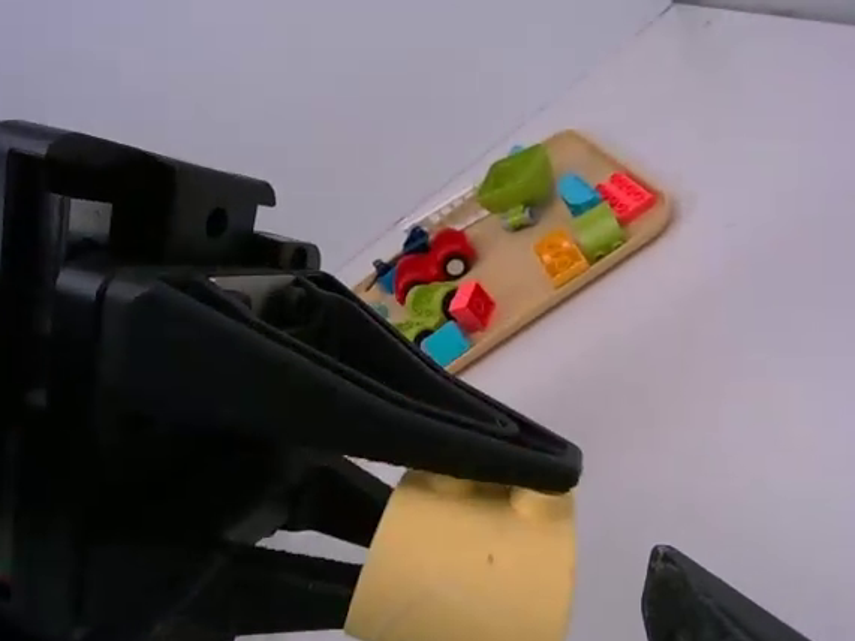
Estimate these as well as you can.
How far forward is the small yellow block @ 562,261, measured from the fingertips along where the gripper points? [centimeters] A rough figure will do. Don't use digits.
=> thirty-nine centimetres
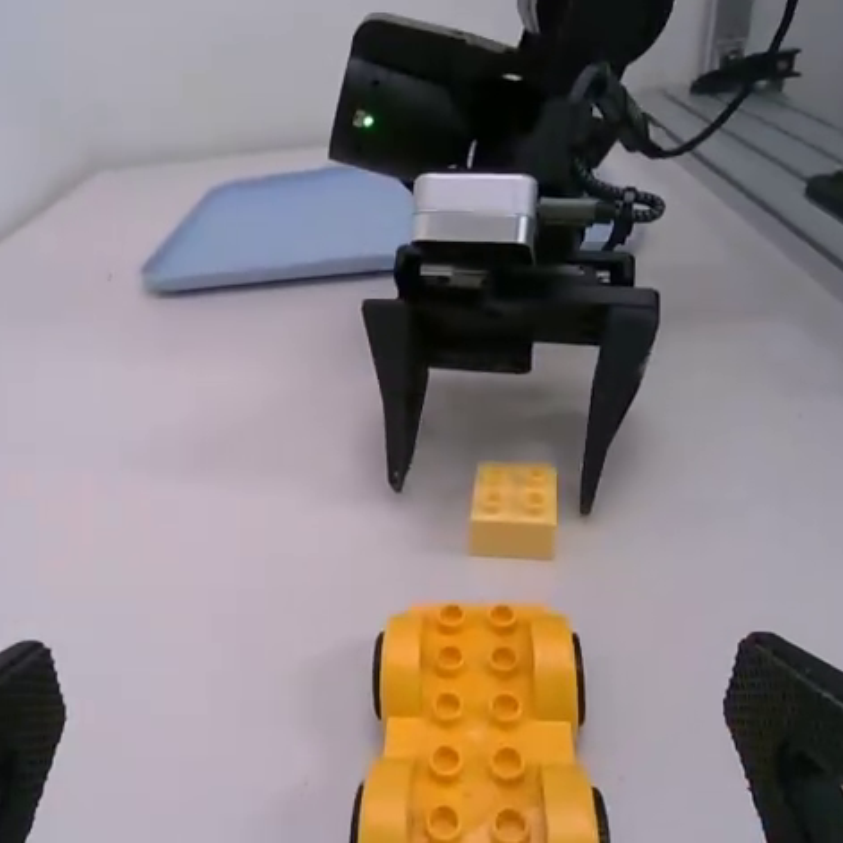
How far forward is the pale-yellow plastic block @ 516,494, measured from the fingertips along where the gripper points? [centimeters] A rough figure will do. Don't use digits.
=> sixteen centimetres
